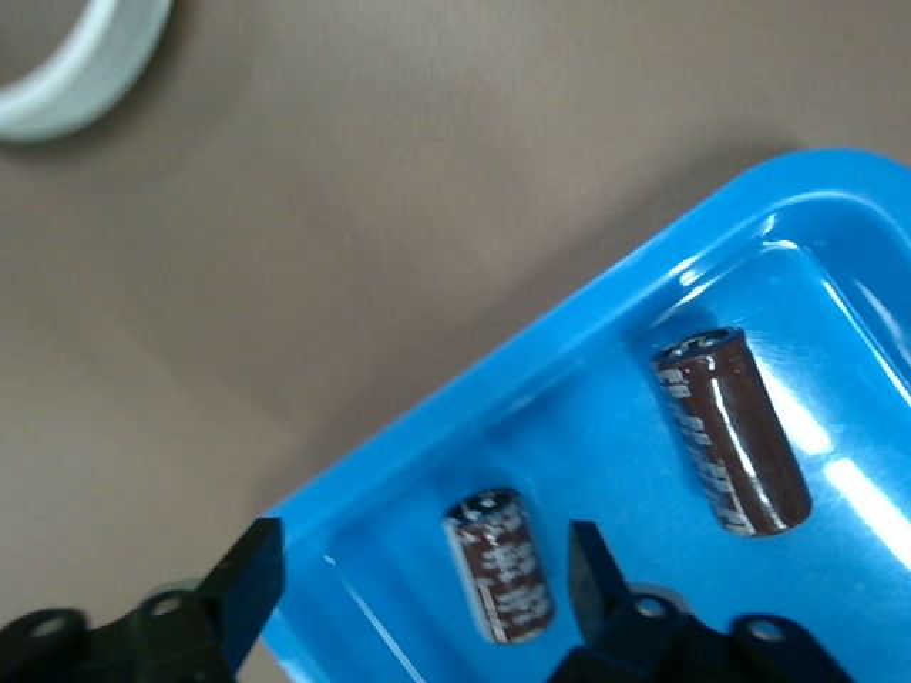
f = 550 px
gripper-frame in-plane fingertip move to the dark brown capacitor near [755, 484]	100 mm right, then 20 mm up
lens-to-dark brown capacitor near [755, 484] distance	167 mm
